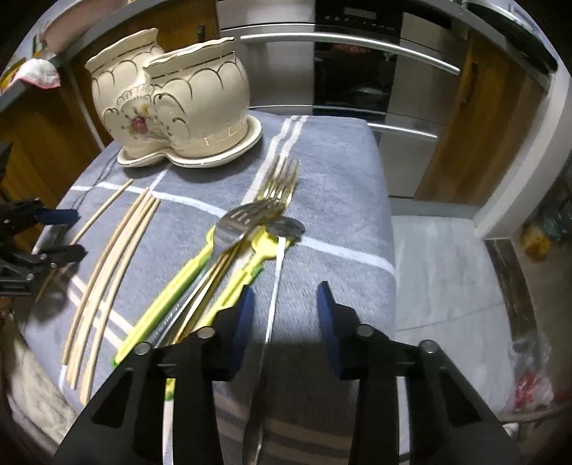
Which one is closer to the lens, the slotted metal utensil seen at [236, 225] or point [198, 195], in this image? The slotted metal utensil seen at [236, 225] is nearer.
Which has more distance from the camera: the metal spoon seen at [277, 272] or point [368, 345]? Farther: the metal spoon seen at [277, 272]
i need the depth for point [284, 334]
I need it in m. It's 0.115 m away.
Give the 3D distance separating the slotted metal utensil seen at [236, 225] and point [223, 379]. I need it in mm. That's roughly 92 mm.
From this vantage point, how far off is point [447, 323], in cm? About 55.2 cm from the camera.
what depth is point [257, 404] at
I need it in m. Close to 0.093 m.
